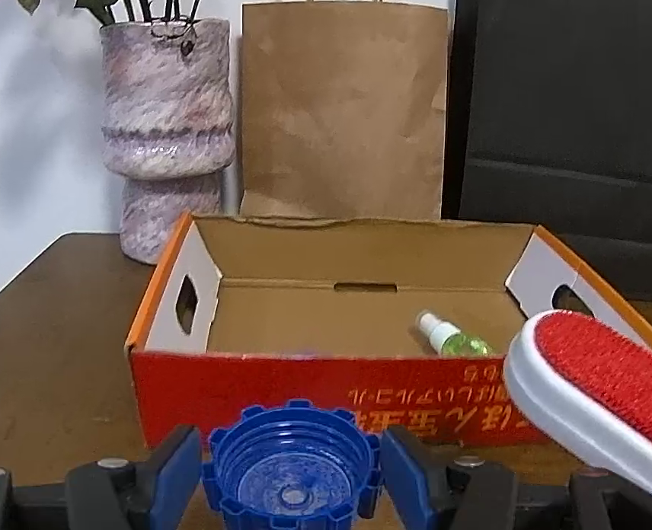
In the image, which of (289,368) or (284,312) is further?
(284,312)

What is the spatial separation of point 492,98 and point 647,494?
1.484 feet

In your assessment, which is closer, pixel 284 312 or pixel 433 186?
pixel 284 312

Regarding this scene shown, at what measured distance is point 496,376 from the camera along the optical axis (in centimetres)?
30.3

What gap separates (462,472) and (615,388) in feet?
0.305

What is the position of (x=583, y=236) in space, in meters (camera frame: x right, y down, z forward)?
(0.256, -0.031, 0.525)

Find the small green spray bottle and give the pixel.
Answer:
[452,335]

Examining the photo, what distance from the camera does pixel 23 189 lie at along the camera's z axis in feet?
2.092

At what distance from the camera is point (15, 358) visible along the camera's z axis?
1.256 ft

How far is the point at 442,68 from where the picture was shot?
524 millimetres

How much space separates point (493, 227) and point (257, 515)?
1.404ft

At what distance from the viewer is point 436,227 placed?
0.506 m

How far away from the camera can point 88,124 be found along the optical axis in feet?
1.992

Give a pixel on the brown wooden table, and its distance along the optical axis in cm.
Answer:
[7,384], 35.3 cm

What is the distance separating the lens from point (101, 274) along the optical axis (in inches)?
20.80

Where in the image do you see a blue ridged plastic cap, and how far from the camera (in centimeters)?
[292, 490], 15.0 centimeters

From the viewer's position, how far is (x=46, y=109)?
0.598 m

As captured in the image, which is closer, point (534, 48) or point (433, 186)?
point (534, 48)

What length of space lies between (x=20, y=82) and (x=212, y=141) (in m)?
0.287

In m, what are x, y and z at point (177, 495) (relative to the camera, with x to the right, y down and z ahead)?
(-0.031, 0.048, 0.109)
